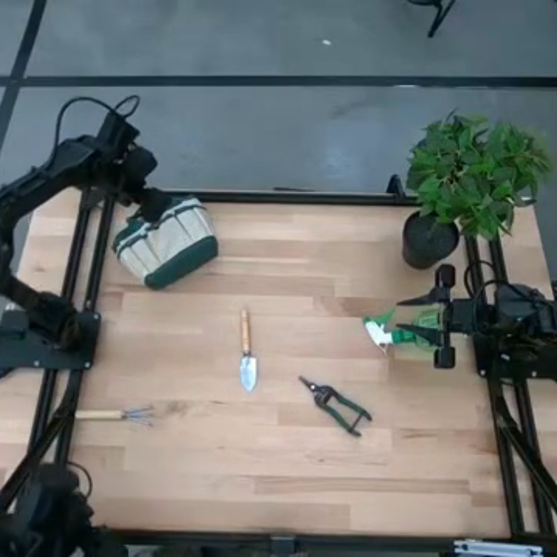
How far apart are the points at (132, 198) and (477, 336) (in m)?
0.687
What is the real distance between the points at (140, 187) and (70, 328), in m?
0.305
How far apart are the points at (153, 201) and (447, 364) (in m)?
0.620
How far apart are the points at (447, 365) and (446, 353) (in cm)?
2.1
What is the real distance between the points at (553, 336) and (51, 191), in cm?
87.0
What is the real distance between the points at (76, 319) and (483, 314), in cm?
75.7
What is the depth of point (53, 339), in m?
0.957
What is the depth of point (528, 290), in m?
0.803
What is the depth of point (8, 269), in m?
0.731
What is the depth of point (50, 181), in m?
0.766
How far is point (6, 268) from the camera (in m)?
0.716
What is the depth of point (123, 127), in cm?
89.3
